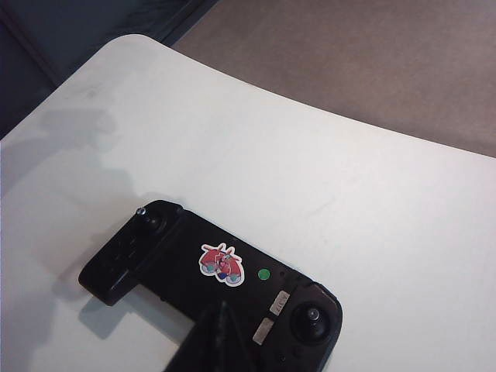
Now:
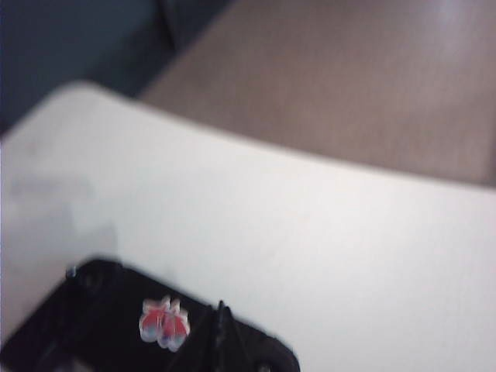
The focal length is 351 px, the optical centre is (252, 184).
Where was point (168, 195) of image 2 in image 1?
[221, 147]
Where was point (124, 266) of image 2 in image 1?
[184, 208]
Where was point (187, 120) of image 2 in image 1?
[225, 69]
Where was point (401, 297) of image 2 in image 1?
[440, 260]
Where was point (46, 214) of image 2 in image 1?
[108, 155]
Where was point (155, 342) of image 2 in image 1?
[213, 276]
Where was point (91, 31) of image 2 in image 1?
out of view
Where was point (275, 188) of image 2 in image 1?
[325, 148]
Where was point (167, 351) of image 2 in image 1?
[224, 285]
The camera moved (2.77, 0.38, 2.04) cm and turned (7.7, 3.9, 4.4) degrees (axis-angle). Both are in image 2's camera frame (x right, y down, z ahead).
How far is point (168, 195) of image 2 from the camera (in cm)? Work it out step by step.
In image 1: (221, 147)
Lens distortion: small
With the camera's turn undone = (221, 147) rotated by (-7.7, -3.9, -4.4) degrees = (196, 198)
Shift in x = 196 − 168 = 28 px
Pixels from centre = 196 − 252 = -56 px
Depth = (focal length × move right − pixels from centre × move ahead) / shift = (351 × 2.77 − (-56) × 2.04) / 28 = (972.27 − (-114.24)) / 28 = 1086.51 / 28 = 38.8 cm
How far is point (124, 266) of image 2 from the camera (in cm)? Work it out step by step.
In image 1: (184, 208)
Lens distortion: small
With the camera's turn undone = (184, 208) rotated by (-7.7, -3.9, -4.4) degrees = (161, 263)
Shift in x = 161 − 124 = 37 px
Pixels from centre = 161 − 252 = -91 px
Depth = (focal length × move right − pixels from centre × move ahead) / shift = (351 × 2.77 − (-91) × 2.04) / 37 = (972.27 − (-185.64)) / 37 = 1157.91 / 37 = 31.3 cm
